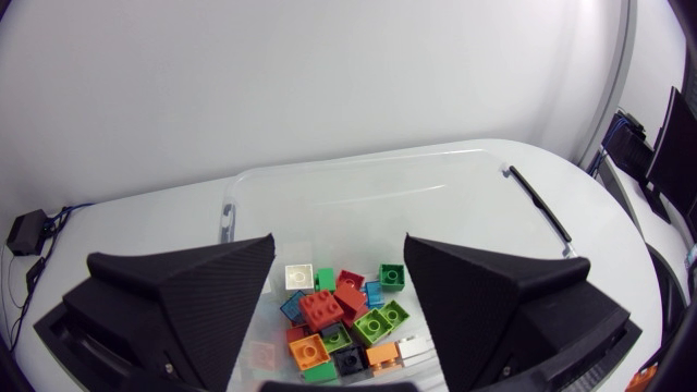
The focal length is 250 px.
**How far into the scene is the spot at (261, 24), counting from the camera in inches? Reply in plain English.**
The spot at (261, 24) lies at roughly 12.4 inches from the camera.

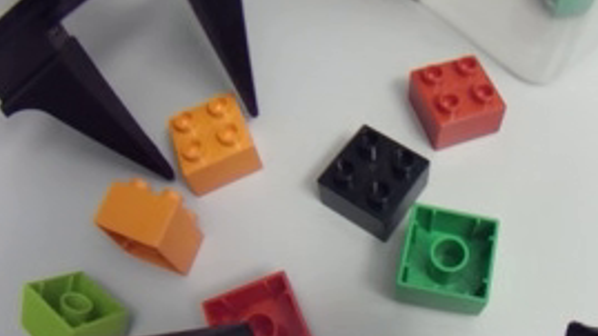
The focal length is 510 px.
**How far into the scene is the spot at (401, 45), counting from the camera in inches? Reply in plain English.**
The spot at (401, 45) lies at roughly 9.6 inches from the camera.

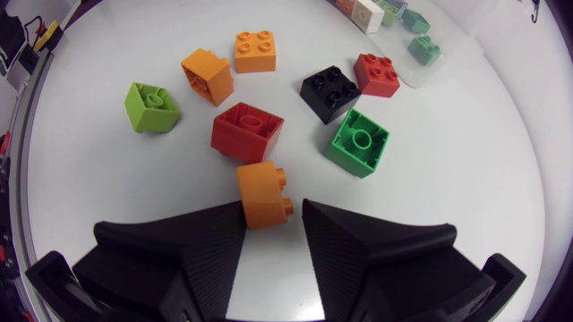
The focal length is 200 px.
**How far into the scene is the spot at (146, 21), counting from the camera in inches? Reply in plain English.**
The spot at (146, 21) lies at roughly 7.5 inches from the camera.

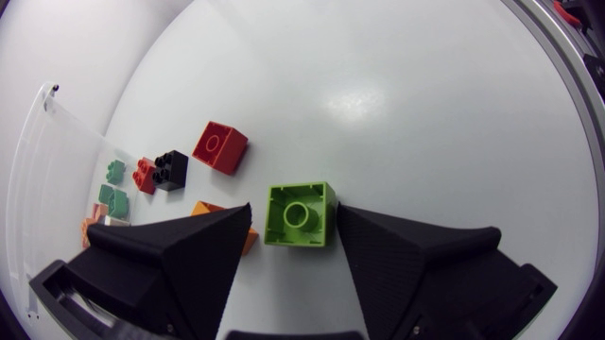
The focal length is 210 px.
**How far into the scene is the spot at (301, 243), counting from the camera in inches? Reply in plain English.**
The spot at (301, 243) lies at roughly 3.9 inches from the camera.

